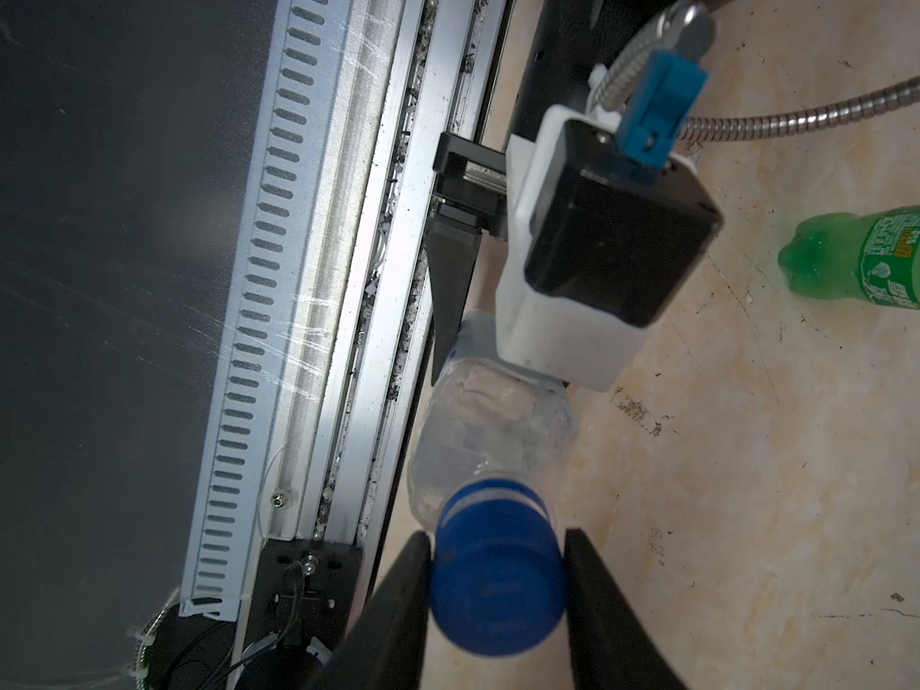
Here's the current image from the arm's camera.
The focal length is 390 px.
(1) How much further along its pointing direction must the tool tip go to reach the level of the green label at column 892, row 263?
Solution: 17.3 centimetres
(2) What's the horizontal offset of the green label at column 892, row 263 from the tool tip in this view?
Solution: right 24.2 centimetres
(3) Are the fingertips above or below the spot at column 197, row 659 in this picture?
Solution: above
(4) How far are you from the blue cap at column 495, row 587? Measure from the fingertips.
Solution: 1.1 centimetres
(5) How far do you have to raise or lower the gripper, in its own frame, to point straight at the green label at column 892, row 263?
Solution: up 2.0 centimetres
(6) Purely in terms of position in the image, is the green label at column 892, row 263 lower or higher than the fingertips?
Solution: higher
